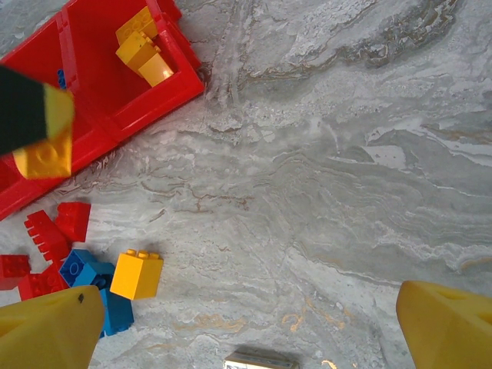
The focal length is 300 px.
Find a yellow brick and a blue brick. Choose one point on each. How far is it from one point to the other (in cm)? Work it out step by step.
Yellow brick: at (137, 273), depth ~ 28.6 cm
Blue brick: at (79, 257), depth ~ 33.0 cm
Offset across the image ~ 8.1 cm
Depth offset = 33.0 - 28.6 = 4.4 cm
Distance = sqrt(offset across the image**2 + depth offset**2) = sqrt(8.1**2 + 4.4**2) = 9.2 cm
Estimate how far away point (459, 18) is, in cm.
25.4
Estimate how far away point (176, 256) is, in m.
0.309
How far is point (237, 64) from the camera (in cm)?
33.7
